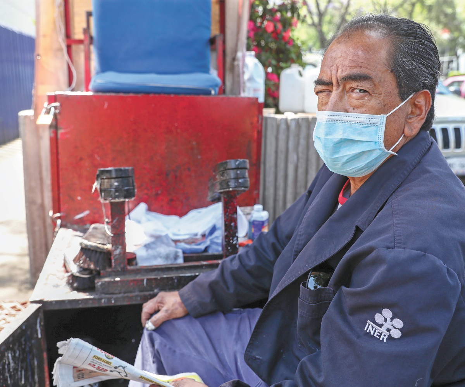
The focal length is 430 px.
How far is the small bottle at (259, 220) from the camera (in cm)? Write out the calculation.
Edge pixels: (254, 204), (253, 240)
Actual size ≈ 21.1 cm
Size in the image = sqrt((254 - 253)^2 + (240 - 204)^2) = 36 px
Depth = focal length * actual size / size in the image = 430 * 21.1 / 36 = 252.0 cm
